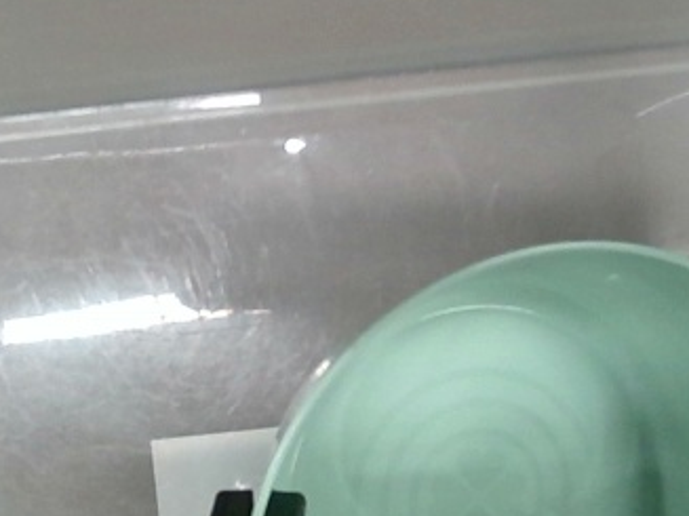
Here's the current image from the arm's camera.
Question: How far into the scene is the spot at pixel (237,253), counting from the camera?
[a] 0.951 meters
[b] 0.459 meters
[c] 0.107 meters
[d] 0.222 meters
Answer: [d] 0.222 meters

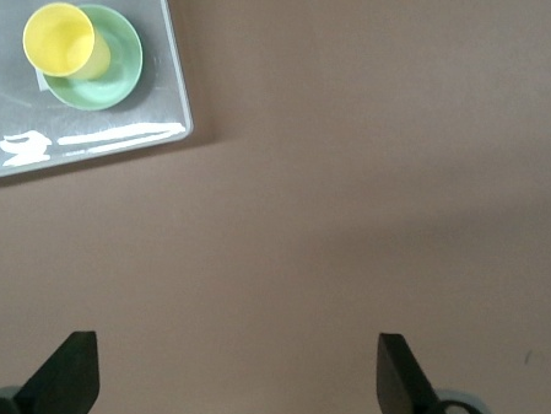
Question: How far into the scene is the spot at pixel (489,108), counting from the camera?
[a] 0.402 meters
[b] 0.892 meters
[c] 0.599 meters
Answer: [c] 0.599 meters

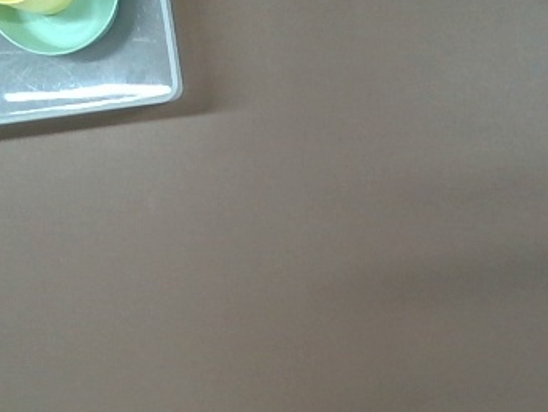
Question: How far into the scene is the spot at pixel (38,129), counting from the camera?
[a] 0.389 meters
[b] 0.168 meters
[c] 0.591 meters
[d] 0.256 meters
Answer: [c] 0.591 meters

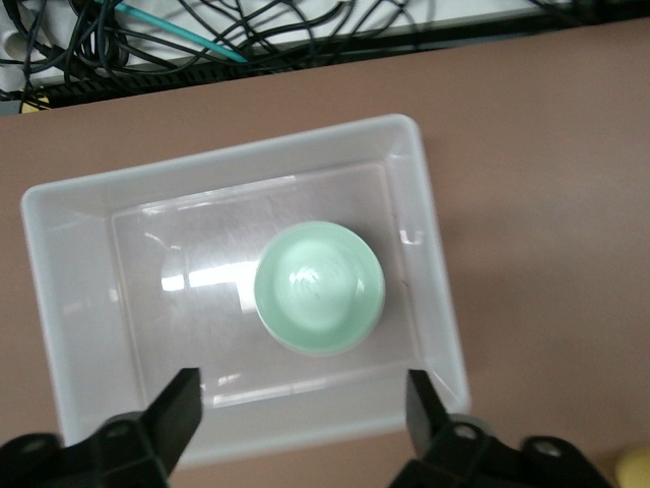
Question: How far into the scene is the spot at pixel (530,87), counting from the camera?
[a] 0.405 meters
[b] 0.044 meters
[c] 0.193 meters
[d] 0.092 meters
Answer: [a] 0.405 meters

